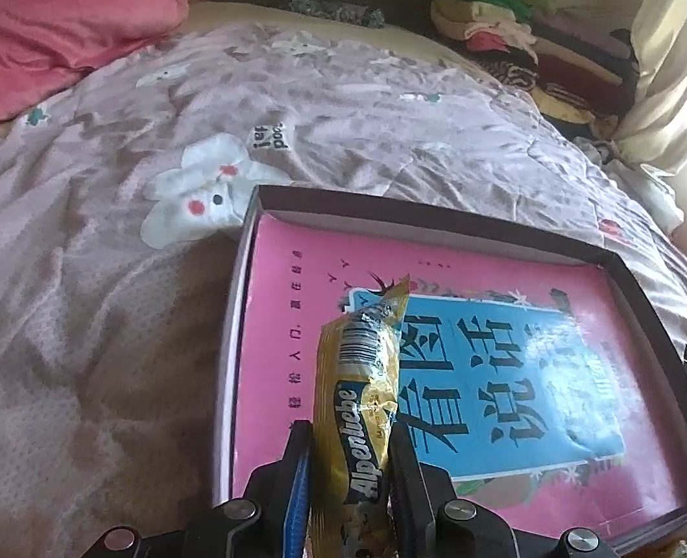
farther from camera (point (x=550, y=457) vs the box @ (x=428, y=216)) ... box @ (x=428, y=216)
the bed cover @ (x=39, y=307) z distance from camera (m) ... 0.16
front-most of the yellow candy pack @ (x=363, y=451), point (x=42, y=359) ... yellow candy pack @ (x=363, y=451)
true distance the bed cover @ (x=39, y=307) to the yellow candy pack @ (x=363, y=451) (m) ... 0.18
